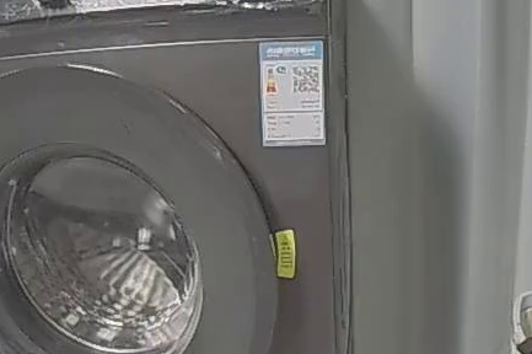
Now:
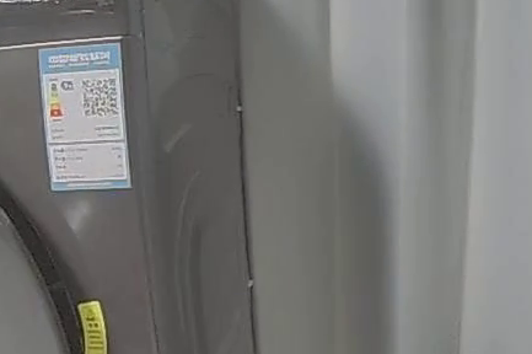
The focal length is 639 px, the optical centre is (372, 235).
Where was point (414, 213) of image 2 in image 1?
[483, 183]
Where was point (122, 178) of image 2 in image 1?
[319, 139]
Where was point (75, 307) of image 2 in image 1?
[274, 235]
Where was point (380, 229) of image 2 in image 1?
[453, 197]
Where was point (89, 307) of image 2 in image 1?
[284, 235]
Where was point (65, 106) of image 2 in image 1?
[278, 84]
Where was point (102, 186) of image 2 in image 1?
[304, 144]
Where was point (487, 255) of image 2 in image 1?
out of view
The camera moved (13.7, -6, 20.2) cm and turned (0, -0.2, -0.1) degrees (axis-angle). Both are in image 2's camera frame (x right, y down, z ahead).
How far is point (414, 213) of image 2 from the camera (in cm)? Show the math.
Match in image 1: (483, 183)
Lens distortion: small
With the camera's turn undone = (483, 183) rotated by (0, 0.2, 0.1) degrees = (485, 183)
Disparity in x = 485 − 414 = 71 px
Pixels from centre = 485 − 372 = 113 px
Depth = (focal length × move right − pixels from centre × move ahead) / disparity = (639 × 13.7 − 113 × 20.2) / 71 = (8754.3 − 2282.6) / 71 = 6471.7 / 71 = 91.2 cm
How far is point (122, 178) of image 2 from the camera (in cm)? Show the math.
Match in image 1: (319, 139)
Lens distortion: too large to triangulate
Estimated depth ≈ 47.1 cm
